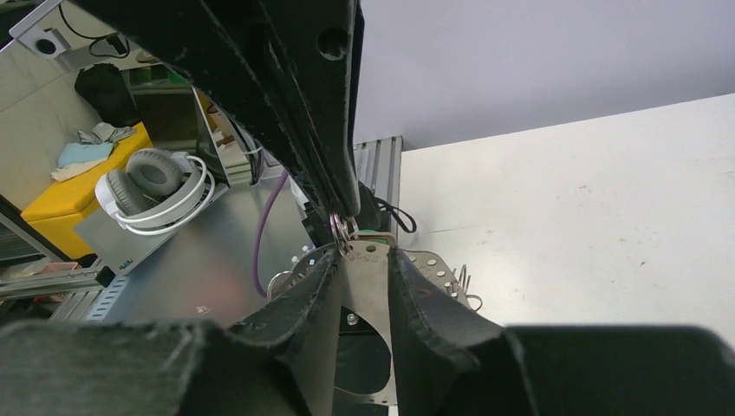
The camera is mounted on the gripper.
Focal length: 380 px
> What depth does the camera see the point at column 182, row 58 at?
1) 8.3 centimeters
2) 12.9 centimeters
1)
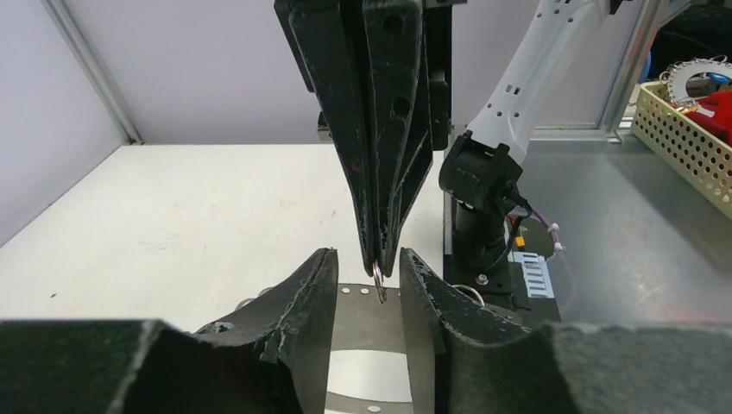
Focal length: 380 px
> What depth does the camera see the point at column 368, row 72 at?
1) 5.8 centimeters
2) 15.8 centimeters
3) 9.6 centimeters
2)
